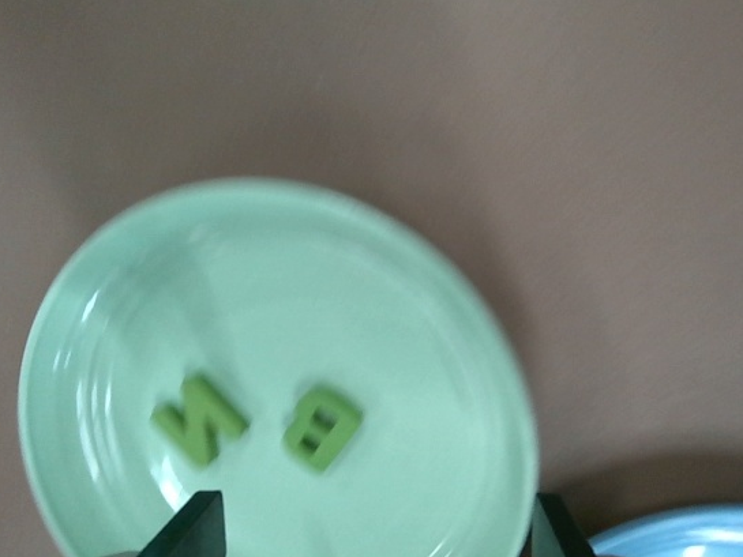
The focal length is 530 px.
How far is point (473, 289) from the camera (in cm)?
19.7
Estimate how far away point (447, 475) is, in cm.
20.5
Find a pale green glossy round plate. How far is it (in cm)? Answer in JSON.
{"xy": [421, 347], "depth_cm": 19.7}
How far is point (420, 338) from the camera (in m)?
0.197
